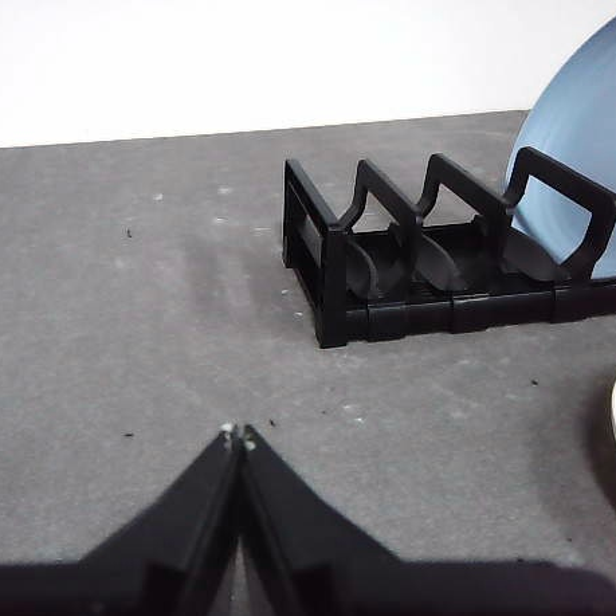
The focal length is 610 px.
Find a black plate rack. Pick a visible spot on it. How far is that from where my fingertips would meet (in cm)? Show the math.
Where the fingertips would meet: pixel (238, 446), depth ~ 13.3 cm
Black plate rack: pixel (408, 278), depth ~ 36.9 cm
Forward = object depth - fingertip depth = 36.9 - 13.3 = 23.6 cm
Right of the fingertips ~ 10.3 cm
Down from the fingertips ~ -5.4 cm
Straight-line distance = sqrt(forward**2 + right**2 + down**2) = sqrt(23.6**2 + 10.3**2 + (-5.4)**2) = 26.3 cm
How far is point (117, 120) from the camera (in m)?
0.738
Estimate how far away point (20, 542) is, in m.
0.251
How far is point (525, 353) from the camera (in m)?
0.355
